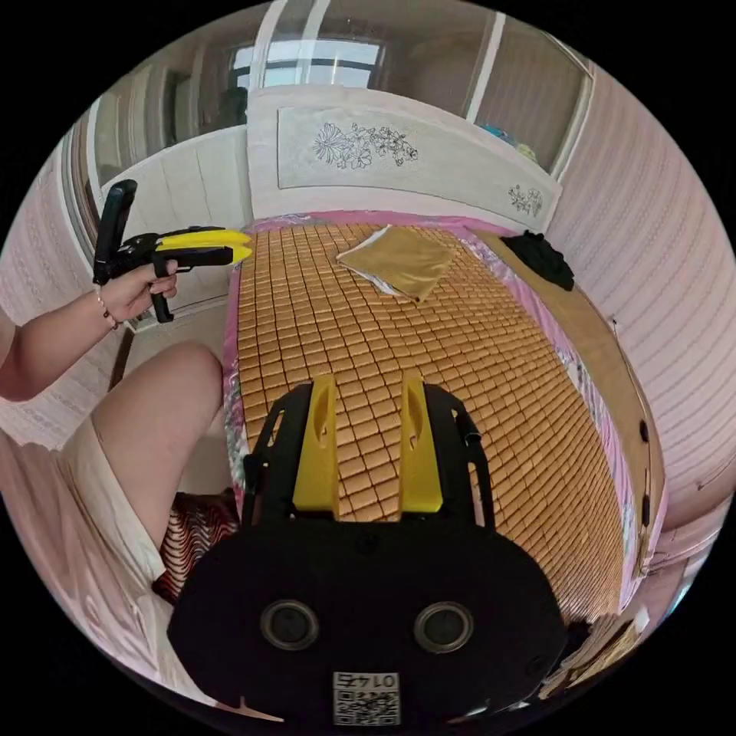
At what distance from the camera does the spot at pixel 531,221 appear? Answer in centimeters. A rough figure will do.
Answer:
~91 cm.
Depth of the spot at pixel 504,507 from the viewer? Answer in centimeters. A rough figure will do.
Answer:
~29 cm.
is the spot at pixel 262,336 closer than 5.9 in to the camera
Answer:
No.
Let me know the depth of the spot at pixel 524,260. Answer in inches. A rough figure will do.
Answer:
~32 in.
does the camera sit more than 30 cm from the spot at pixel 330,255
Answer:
Yes.
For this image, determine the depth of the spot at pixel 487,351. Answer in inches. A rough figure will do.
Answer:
~17 in.
